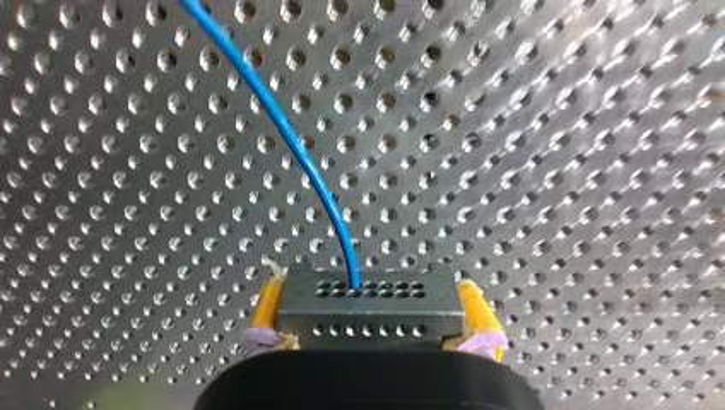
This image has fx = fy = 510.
In this photo, does the bench at (556, 171) lie less than 100 mm from the point the shot was taken from?
Answer: no
In this photo, does point (231, 347) lie less than 700 mm from the point the shot was taken from?
Answer: yes
In this photo, does point (469, 327) lie less than 200 mm from the point the shot was taken from?
Answer: yes
In this photo, does point (308, 108) lie less than 600 mm from the point the shot was taken from?
Answer: yes
In this photo, does point (433, 231) lie less than 200 mm from the point the shot was taken from?
Answer: no
In this photo, does point (50, 226) lie less than 200 mm from the point the shot was taken from?
Answer: no
what depth is point (134, 255) at
A rough figure will do.
Answer: about 298 mm
